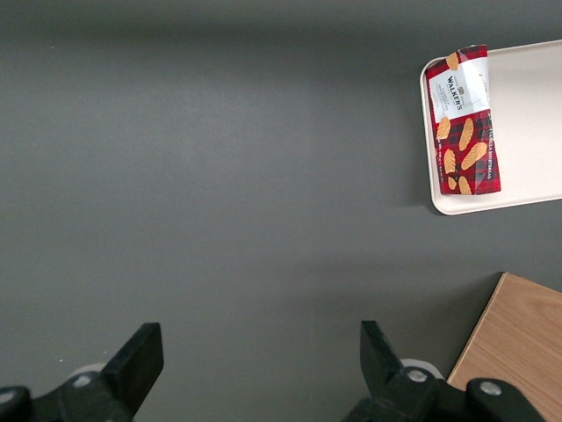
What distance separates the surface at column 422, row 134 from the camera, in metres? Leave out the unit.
0.587
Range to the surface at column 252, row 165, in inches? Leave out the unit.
23.1
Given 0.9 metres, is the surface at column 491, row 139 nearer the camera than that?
Yep.
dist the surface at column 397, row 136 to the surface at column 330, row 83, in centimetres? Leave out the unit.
14.7
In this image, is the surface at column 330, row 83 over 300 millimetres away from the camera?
Yep.
